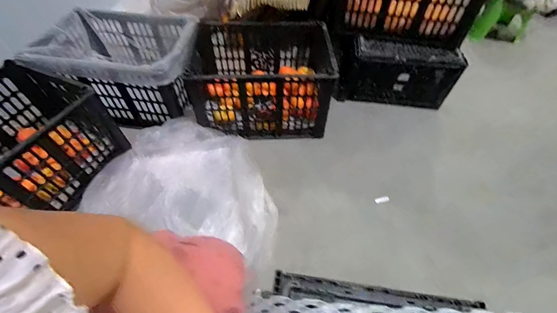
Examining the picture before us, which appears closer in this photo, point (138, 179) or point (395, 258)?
point (395, 258)

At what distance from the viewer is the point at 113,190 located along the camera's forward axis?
0.808 m

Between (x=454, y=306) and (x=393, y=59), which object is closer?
(x=454, y=306)

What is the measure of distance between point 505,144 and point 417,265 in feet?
2.358

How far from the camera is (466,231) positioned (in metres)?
0.698

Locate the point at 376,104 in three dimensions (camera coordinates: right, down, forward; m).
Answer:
(0.393, -0.210, 1.076)

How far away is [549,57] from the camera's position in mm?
1313

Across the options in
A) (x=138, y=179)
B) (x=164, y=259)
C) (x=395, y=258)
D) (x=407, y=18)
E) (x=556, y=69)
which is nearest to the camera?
(x=164, y=259)

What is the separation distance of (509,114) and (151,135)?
1411 millimetres

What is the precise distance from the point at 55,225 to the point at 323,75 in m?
0.705

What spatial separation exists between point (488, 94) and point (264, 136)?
1.014 meters

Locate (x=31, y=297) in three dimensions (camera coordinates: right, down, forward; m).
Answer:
(-0.133, 0.076, 0.144)

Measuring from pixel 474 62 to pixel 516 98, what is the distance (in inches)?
9.87

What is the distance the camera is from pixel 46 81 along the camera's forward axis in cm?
78.3

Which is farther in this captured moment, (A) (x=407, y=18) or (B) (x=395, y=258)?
(A) (x=407, y=18)

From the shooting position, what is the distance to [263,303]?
1.633ft

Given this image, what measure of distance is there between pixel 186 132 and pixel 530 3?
1640 mm

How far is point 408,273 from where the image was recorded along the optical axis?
69.7cm

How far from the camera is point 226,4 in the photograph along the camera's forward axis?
1.340m

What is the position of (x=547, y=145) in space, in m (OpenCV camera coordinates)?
(1.029, -0.044, 1.027)

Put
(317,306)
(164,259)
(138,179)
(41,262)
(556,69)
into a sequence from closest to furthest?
(41,262)
(164,259)
(317,306)
(138,179)
(556,69)

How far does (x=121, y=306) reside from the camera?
28.2cm

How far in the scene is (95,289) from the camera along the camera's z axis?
0.274m
